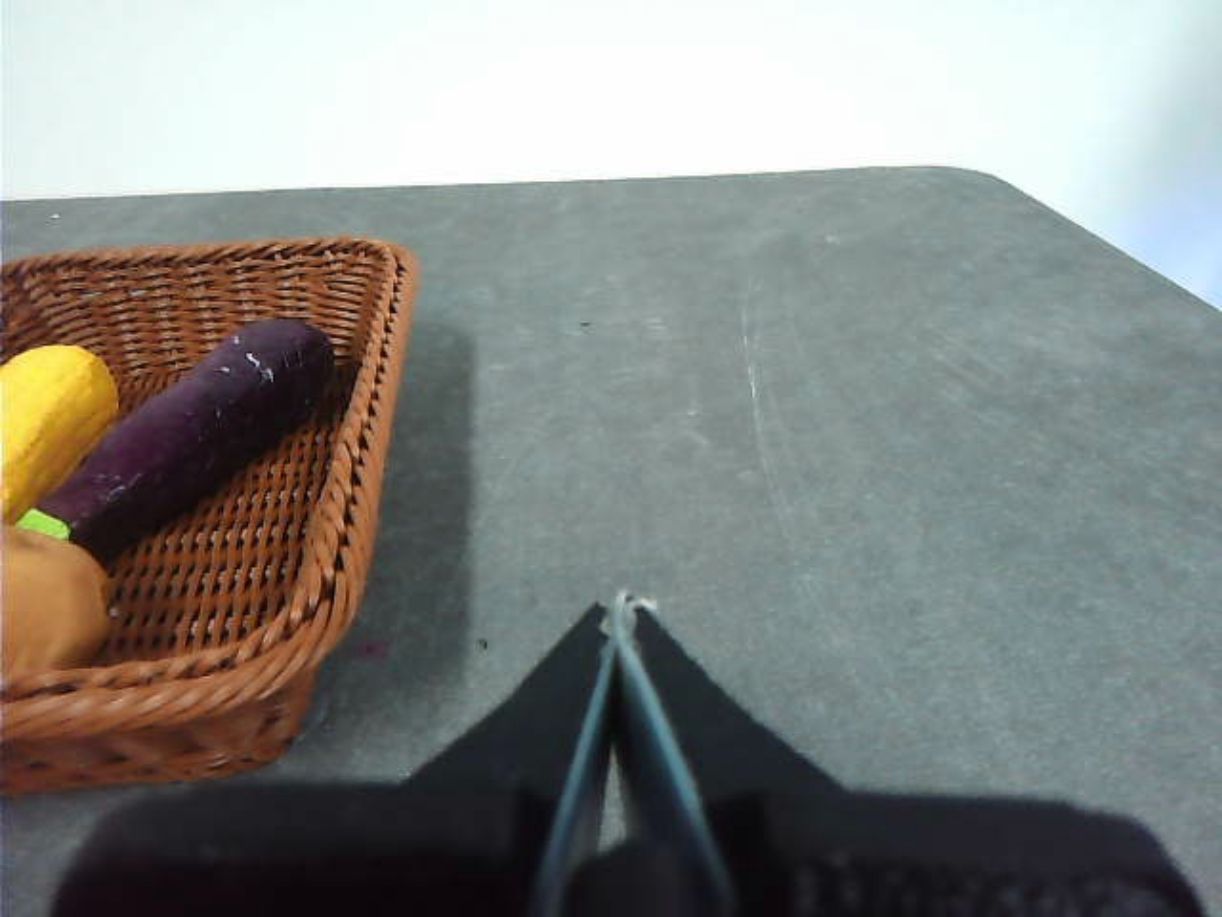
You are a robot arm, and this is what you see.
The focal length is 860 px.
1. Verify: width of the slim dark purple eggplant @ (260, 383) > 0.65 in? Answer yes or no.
Yes
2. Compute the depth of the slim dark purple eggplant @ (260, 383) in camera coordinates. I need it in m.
0.336 m
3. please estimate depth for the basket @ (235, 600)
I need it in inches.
11.3 in
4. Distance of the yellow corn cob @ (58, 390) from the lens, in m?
0.327 m
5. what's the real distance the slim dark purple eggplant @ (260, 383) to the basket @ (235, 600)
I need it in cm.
9.2 cm
